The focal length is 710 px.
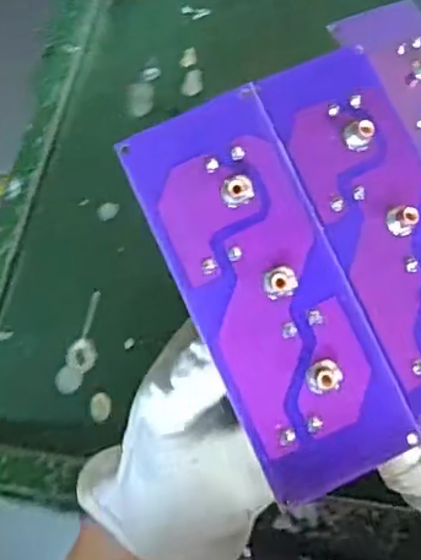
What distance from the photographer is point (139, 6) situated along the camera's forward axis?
1.702 ft

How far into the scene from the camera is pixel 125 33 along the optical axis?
20.03 inches

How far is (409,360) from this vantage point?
10.05 inches

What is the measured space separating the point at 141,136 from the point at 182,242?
4.1 centimetres

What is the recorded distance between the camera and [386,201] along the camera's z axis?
259 mm

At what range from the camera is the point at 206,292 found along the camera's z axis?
25.2 centimetres

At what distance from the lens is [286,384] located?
0.831ft

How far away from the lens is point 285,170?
0.248m

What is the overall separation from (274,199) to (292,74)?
0.048 metres

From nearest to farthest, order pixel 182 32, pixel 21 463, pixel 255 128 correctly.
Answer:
pixel 255 128, pixel 21 463, pixel 182 32

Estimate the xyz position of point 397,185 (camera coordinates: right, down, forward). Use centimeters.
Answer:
(7.0, -3.5, 26.0)

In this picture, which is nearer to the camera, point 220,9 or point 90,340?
point 90,340

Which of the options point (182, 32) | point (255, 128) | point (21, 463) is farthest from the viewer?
point (182, 32)

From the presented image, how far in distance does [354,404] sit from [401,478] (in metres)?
0.050

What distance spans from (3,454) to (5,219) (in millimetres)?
137

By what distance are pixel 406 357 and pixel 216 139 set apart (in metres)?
0.102

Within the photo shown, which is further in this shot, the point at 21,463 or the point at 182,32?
the point at 182,32

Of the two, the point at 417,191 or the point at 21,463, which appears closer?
the point at 417,191

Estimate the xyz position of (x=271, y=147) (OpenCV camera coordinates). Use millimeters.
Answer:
(22, -47, 247)

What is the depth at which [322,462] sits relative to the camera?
25.5 cm

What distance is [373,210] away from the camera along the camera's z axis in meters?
0.258

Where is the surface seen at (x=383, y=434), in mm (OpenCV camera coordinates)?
(59, 51, 253)

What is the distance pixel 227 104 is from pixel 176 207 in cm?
4.1
